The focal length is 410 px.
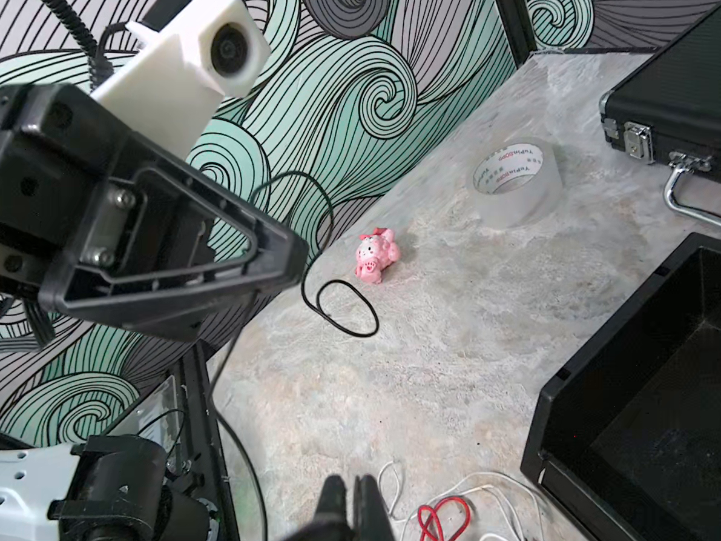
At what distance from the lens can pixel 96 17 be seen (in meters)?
0.462

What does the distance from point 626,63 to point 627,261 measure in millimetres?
316

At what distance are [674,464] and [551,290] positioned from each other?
6.28 inches

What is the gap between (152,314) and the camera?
142mm

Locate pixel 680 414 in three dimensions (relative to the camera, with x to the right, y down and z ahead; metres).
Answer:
(0.212, 0.089, 0.280)

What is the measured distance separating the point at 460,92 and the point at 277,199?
0.365 m

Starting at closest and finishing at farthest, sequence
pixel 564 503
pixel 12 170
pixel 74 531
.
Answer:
pixel 12 170
pixel 564 503
pixel 74 531

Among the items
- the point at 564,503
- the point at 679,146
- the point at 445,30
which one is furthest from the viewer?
the point at 445,30

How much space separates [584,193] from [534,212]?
0.176 feet

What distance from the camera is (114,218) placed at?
14.3 centimetres

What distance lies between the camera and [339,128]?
0.644 m

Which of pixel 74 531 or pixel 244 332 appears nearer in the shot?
pixel 74 531

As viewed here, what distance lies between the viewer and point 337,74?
60.9 cm

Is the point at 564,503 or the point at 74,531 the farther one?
the point at 74,531

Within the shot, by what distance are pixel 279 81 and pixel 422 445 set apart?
19.01 inches

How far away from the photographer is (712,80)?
35.7 centimetres

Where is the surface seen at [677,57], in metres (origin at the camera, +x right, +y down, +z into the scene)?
(0.302, -0.192, 0.396)

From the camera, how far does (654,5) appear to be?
52.2 centimetres

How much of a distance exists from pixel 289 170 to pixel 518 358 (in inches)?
16.81

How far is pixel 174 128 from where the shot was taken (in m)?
0.180

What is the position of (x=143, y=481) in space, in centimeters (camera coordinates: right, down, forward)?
(-18.4, 16.7, 34.3)

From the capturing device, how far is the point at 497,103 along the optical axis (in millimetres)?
640

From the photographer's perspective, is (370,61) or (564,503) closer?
(564,503)
